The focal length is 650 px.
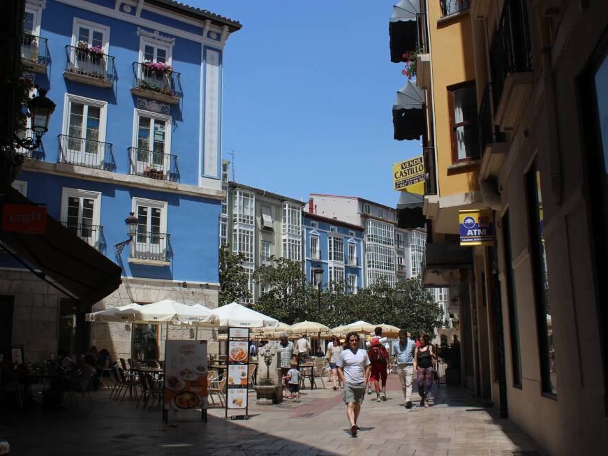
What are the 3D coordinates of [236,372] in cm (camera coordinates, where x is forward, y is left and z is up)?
(1370, 140, -302)

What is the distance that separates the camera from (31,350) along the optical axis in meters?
23.1

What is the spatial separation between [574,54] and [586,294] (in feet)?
7.32

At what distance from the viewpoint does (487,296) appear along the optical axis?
14.5 m

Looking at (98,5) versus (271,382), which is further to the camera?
(98,5)

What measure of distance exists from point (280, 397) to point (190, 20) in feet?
61.3

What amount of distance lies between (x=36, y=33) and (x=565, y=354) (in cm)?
2421

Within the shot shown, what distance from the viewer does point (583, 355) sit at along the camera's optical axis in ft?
20.2

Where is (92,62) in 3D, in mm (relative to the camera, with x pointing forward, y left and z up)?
(26470, 8502, 6652)

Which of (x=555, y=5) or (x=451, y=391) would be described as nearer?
(x=555, y=5)

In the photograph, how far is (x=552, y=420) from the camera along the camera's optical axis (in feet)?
25.7

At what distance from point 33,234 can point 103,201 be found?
45.2ft

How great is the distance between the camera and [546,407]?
823 centimetres

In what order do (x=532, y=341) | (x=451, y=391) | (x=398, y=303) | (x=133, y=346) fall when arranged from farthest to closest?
(x=398, y=303) → (x=133, y=346) → (x=451, y=391) → (x=532, y=341)

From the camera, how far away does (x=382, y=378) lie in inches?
692

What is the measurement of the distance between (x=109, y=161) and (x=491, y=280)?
57.0ft

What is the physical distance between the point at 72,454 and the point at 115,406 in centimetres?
731

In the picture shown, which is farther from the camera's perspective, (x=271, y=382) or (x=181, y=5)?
(x=181, y=5)

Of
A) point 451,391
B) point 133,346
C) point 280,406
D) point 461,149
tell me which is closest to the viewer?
point 461,149

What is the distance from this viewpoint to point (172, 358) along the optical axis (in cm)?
1258

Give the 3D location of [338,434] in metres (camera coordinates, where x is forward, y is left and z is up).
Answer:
(11.08, -0.59, -3.49)

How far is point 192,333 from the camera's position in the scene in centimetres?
2692

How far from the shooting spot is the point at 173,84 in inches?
1114
